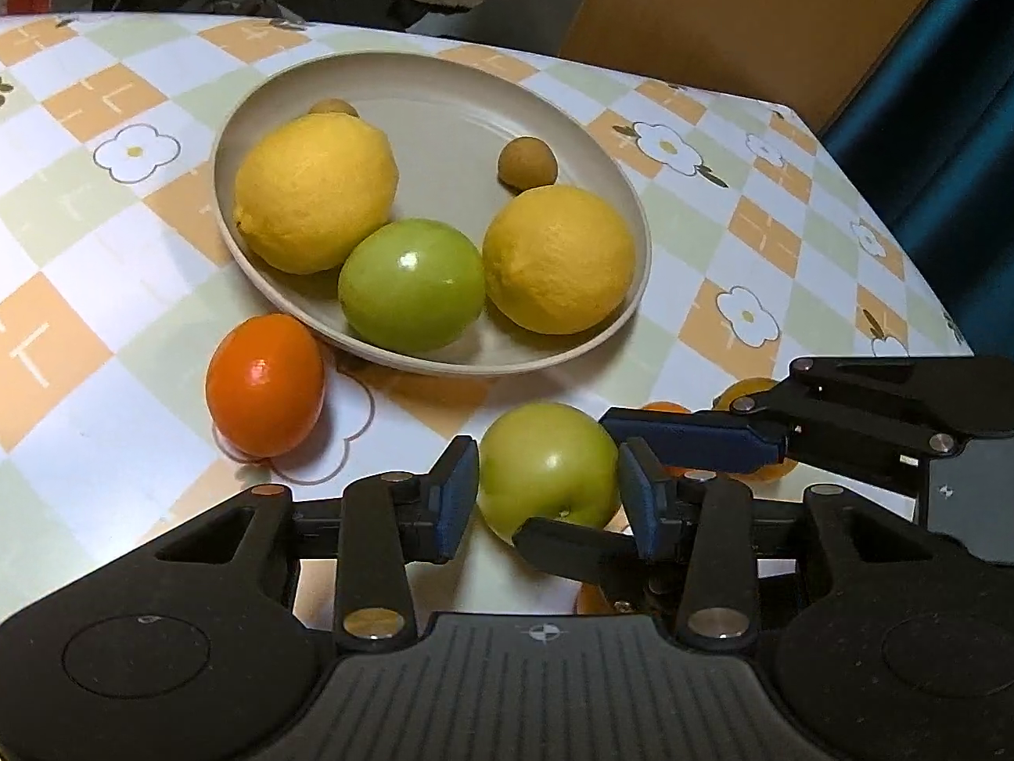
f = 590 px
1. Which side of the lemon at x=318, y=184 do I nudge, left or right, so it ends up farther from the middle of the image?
Right.
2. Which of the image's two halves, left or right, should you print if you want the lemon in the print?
Left.
